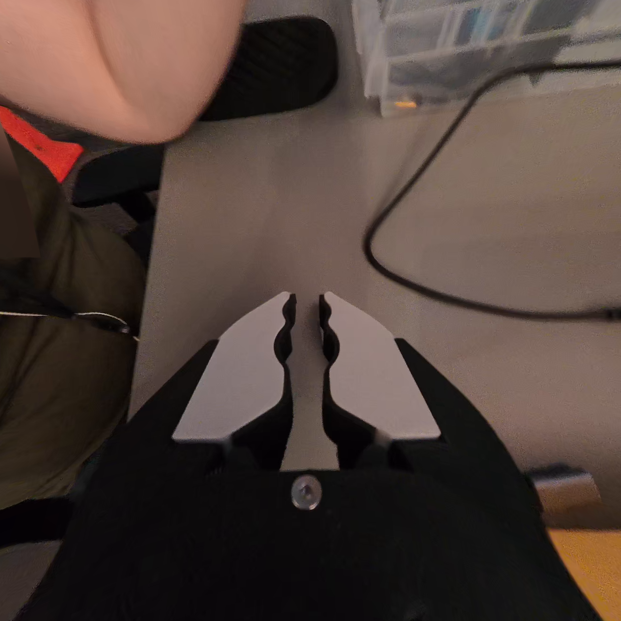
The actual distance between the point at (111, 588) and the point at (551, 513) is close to 21.6 cm.
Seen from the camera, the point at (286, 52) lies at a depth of 27.6 cm.
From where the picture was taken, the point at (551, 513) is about 15.0 cm away.
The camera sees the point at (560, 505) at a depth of 15.0 cm.
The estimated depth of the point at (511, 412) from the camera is 16.8 cm.
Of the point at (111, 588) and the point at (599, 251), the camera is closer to the point at (111, 588).
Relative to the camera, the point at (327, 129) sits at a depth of 26.1 cm.
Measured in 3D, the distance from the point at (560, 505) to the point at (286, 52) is 44.0 cm.
